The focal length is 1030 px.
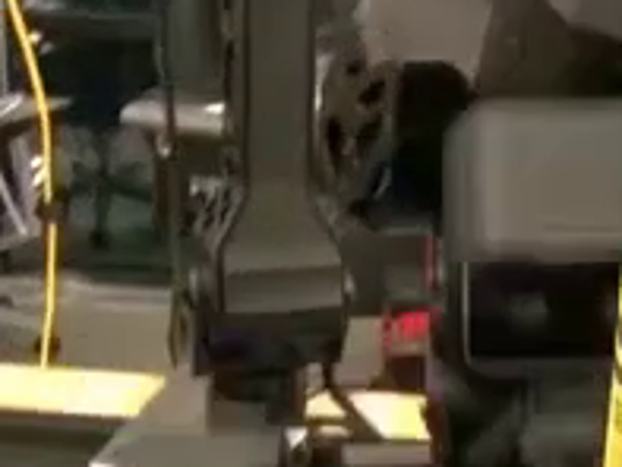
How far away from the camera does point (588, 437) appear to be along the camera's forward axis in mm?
203

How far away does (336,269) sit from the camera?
21.28 inches

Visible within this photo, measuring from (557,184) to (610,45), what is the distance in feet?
0.180

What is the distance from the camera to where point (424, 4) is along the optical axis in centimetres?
31.5

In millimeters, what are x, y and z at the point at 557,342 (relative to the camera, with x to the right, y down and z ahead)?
(48, 21, 193)

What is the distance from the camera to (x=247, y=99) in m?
0.515

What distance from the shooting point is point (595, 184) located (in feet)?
0.594

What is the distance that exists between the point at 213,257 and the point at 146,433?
144mm

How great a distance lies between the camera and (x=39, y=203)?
239.1cm

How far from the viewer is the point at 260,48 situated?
20.06 inches

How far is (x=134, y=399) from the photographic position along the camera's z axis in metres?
0.691

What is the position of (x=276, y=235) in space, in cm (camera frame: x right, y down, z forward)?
(-1.5, 0.2, 53.1)

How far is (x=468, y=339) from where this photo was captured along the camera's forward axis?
0.635 ft

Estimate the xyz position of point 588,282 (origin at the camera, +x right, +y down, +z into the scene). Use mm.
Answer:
(51, 9, 183)

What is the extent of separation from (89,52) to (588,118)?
11.073ft
